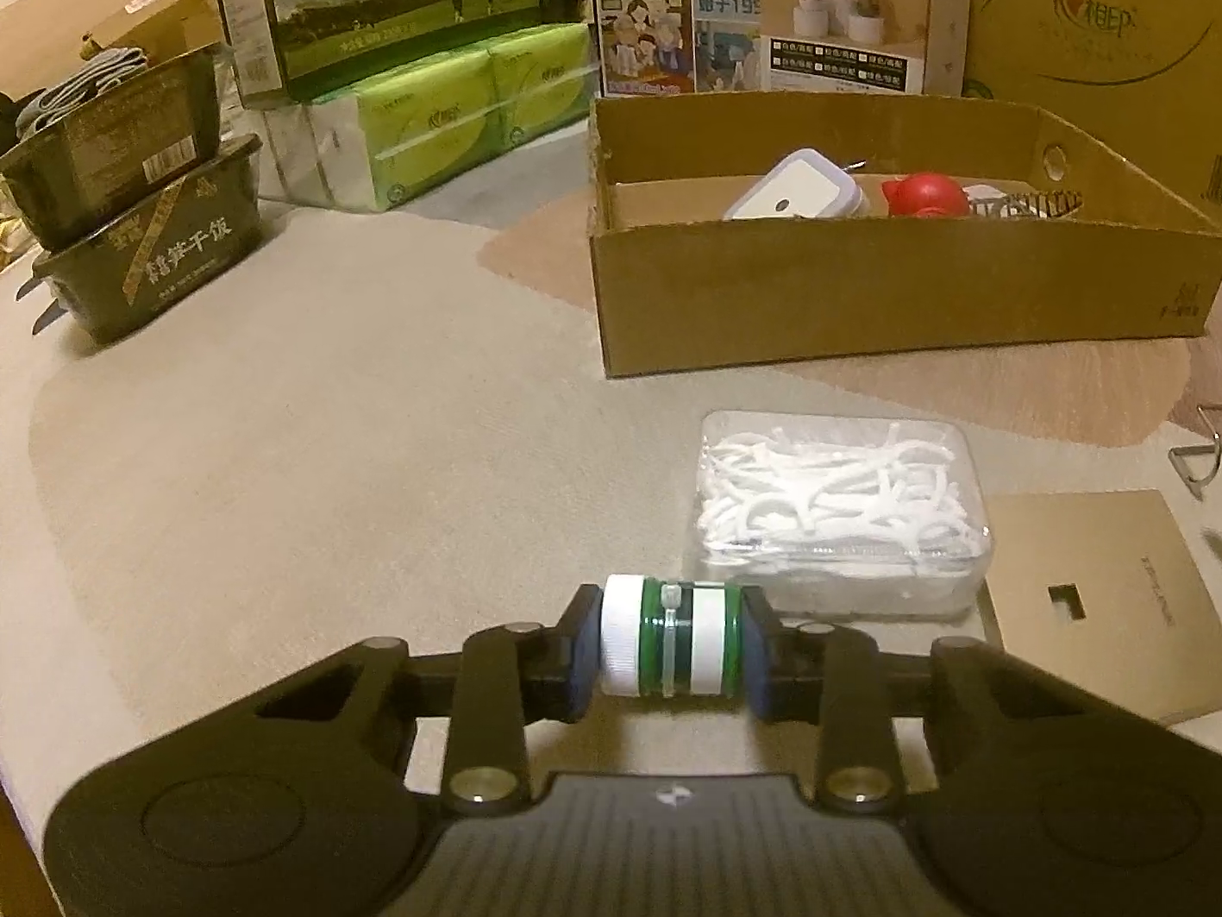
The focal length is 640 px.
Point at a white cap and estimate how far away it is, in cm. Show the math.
Location: (620, 622)
Opposite edges: (618, 695), (623, 574)
Apparent size = sqrt((623 - 618)^2 + (695 - 574)^2) = 121 px
Real size ≈ 2.7 cm
Depth = focal length * real size / apparent size = 640 * 2.7 / 121 = 14.3 cm
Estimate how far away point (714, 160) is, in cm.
39.2
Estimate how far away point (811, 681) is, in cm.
9.8
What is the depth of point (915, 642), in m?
0.163
